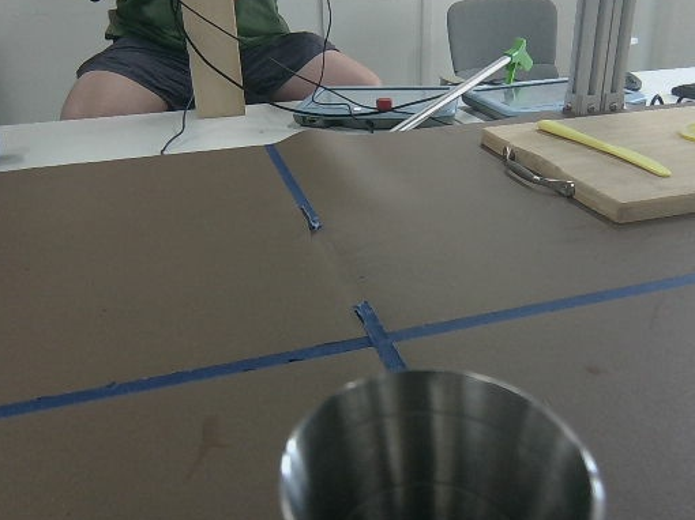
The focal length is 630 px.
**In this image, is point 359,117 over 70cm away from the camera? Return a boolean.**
true

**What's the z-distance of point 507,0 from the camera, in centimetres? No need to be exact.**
228cm

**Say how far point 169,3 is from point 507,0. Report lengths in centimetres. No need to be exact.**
133cm

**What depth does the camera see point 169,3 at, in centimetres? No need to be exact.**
149cm

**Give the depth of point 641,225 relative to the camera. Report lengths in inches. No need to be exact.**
18in

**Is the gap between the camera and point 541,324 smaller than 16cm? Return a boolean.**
false

